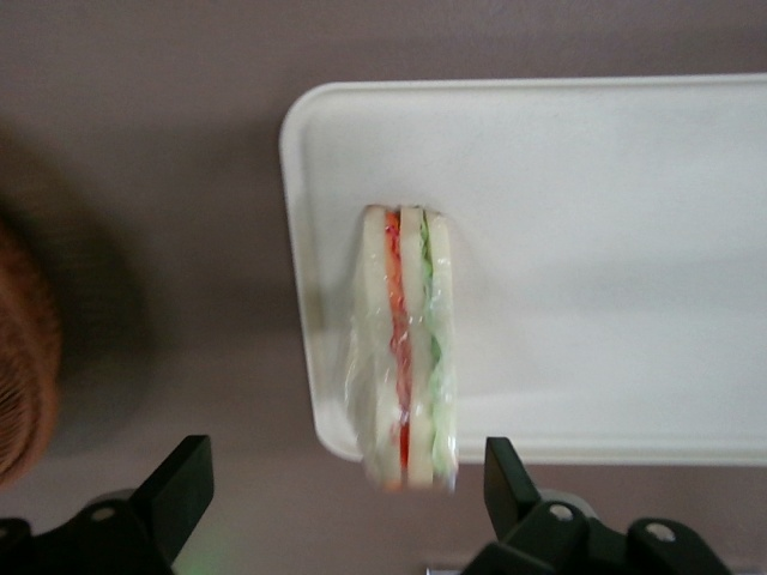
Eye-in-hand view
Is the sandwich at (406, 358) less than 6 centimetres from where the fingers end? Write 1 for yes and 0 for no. 0
